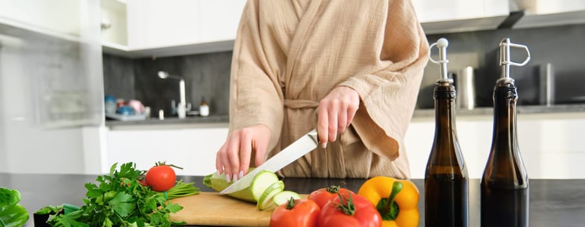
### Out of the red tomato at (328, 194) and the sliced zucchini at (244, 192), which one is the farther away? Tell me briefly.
It would be the sliced zucchini.

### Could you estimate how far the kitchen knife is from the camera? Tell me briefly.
It's 0.816 meters away.

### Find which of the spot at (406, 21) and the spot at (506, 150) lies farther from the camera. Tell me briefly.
The spot at (406, 21) lies farther out.

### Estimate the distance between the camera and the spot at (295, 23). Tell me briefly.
Depth: 1.003 meters.

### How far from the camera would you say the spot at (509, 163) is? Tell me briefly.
Looks like 0.605 meters.

